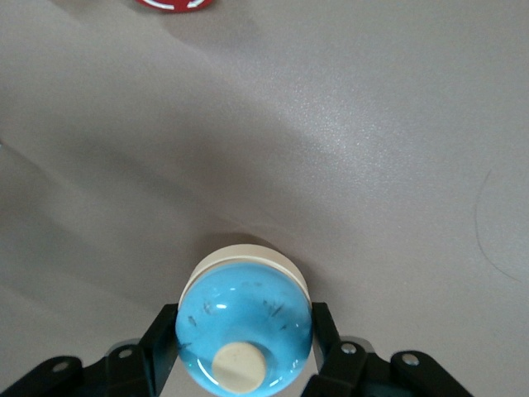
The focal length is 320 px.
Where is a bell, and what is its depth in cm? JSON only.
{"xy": [245, 329], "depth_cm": 12.0}
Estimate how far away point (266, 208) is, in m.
0.161
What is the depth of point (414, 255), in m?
0.168
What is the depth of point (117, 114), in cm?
15.0
